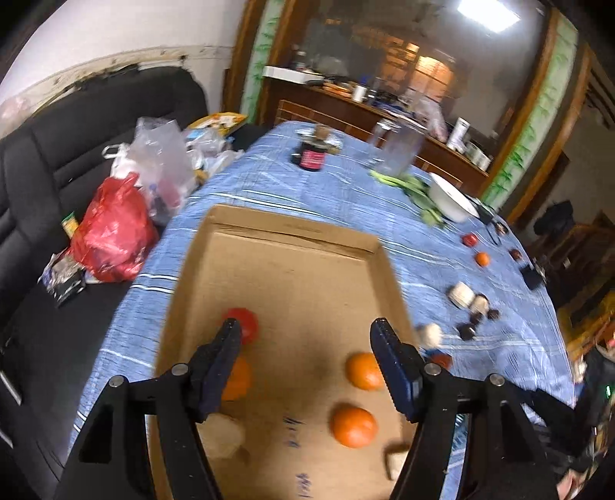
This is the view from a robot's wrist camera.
[request] If you measured from the camera, would the surface at (412, 430) or the surface at (292, 119) be closer?
[reply] The surface at (412, 430)
[request] Report the depth value at the surface at (355, 423). (Unit: centimetres)
[reply] Roughly 13.9 cm
[request] Based on this photo, what's the distance between the surface at (186, 99) and the surface at (257, 133) (centimetres)?
[reply] Roughly 41.4 cm
